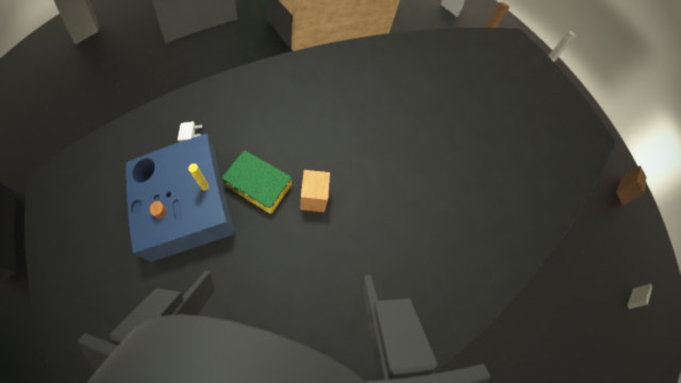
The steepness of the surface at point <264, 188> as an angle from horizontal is 0°.
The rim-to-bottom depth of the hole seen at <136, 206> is 7mm.
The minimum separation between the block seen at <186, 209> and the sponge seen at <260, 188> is 6mm.
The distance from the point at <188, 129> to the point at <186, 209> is 192mm.
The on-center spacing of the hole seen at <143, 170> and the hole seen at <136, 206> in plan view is 64mm.
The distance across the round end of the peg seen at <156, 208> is 22mm.
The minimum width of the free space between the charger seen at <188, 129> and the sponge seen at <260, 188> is 105mm.
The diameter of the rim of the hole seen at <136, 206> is 23mm.
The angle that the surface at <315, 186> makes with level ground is 0°.
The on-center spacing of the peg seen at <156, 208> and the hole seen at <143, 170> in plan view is 88mm.
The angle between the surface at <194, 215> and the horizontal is 0°.
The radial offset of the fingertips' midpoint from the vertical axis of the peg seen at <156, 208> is 236mm.
